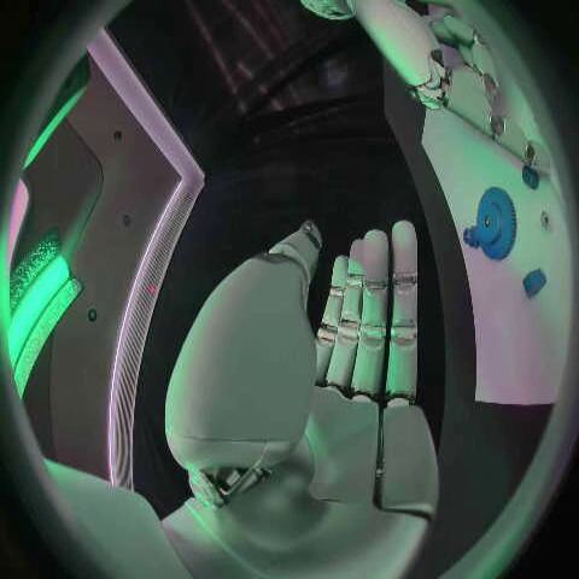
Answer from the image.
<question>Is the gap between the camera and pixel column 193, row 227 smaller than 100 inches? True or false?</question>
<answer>true</answer>
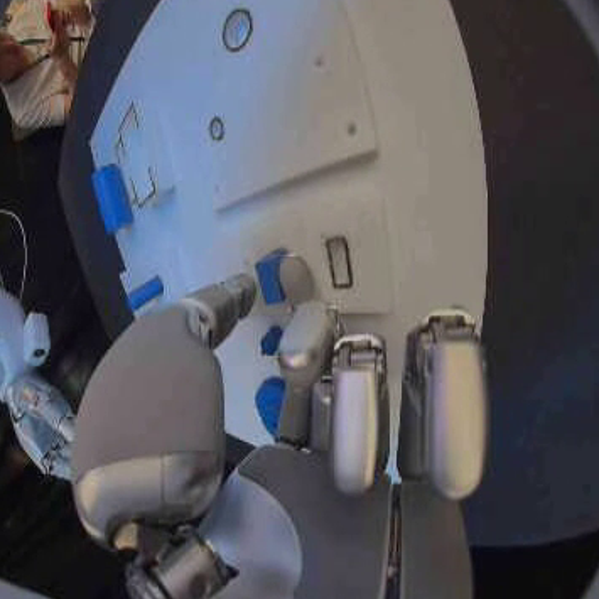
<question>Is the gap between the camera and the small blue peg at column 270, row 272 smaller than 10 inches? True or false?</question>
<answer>true</answer>
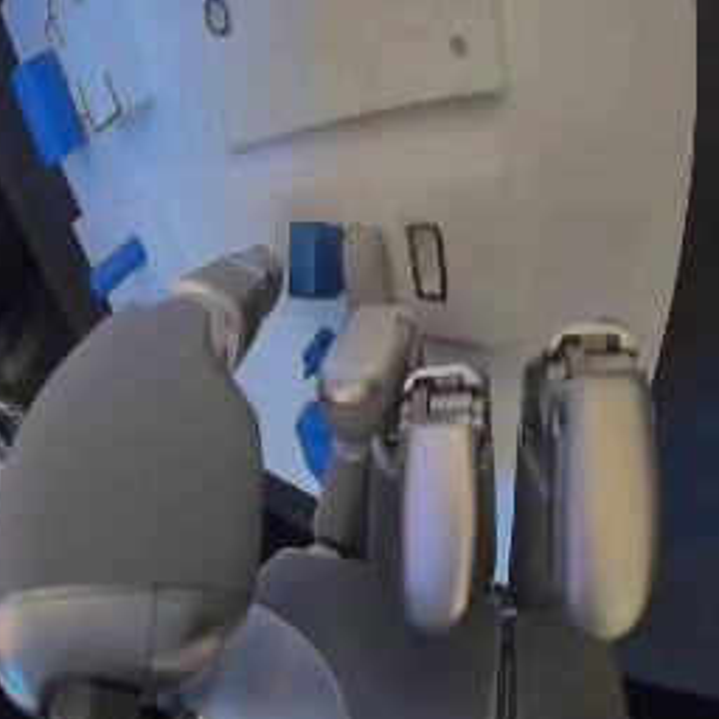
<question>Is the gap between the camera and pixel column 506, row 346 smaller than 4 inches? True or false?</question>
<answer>false</answer>
